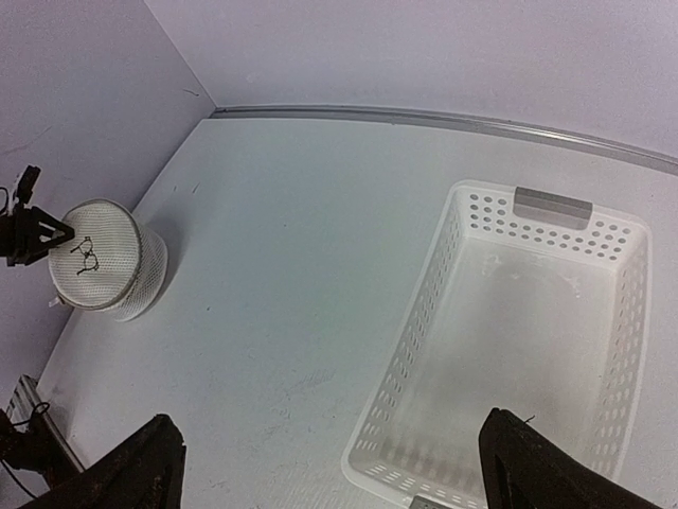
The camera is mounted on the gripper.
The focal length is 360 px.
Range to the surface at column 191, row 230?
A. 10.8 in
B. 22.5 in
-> B.
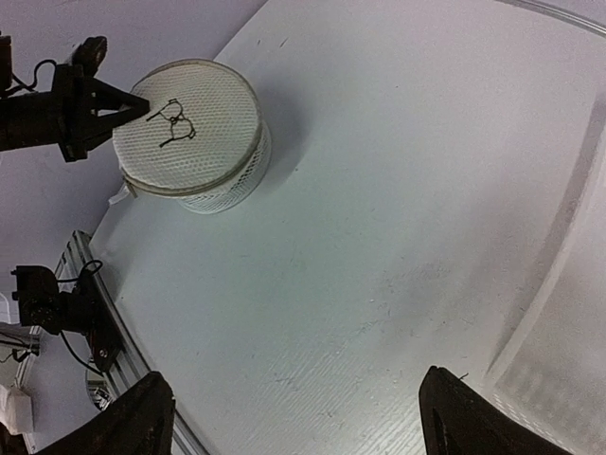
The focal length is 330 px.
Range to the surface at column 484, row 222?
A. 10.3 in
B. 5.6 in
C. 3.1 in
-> A.
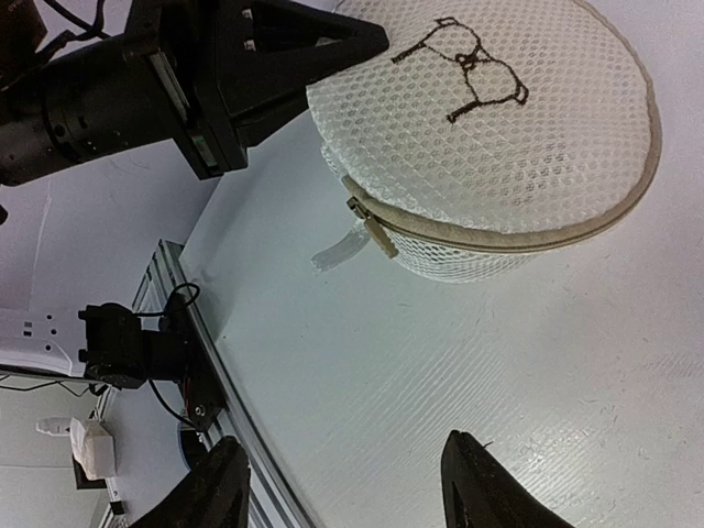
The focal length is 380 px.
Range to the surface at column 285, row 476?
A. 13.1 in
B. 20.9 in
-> A.
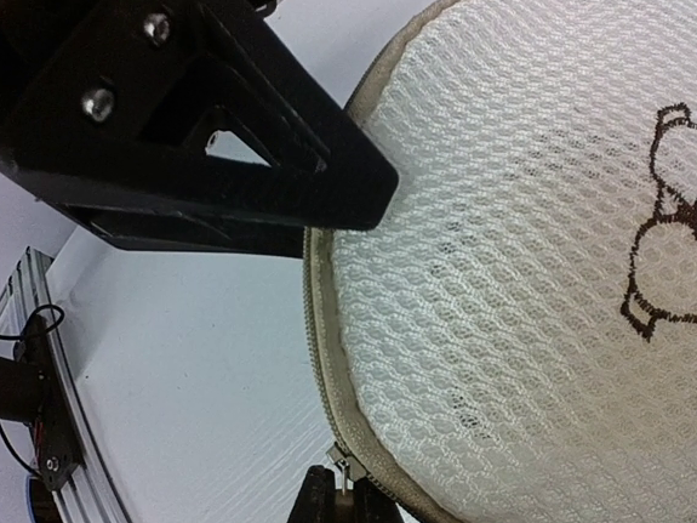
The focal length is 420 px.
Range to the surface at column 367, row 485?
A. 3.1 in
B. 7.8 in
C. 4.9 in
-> A.
